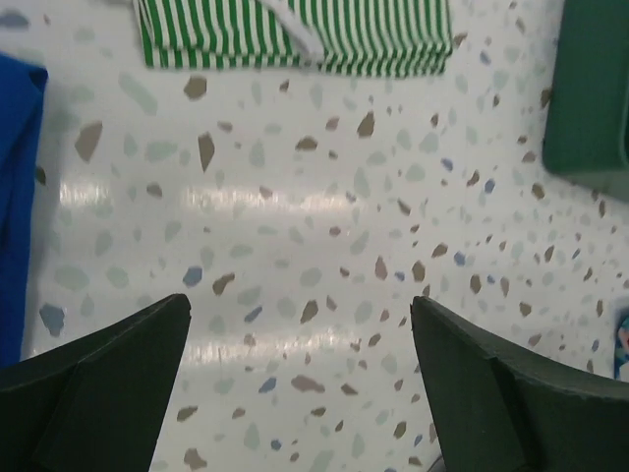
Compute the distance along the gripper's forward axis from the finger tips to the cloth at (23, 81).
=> 4.5 inches or so.
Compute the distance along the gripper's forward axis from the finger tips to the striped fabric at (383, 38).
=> 10.0 inches or so.
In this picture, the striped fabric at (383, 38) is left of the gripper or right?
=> Right, as far as I can tell.
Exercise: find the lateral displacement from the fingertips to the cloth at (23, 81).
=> About 5.8 inches to the left, I think.
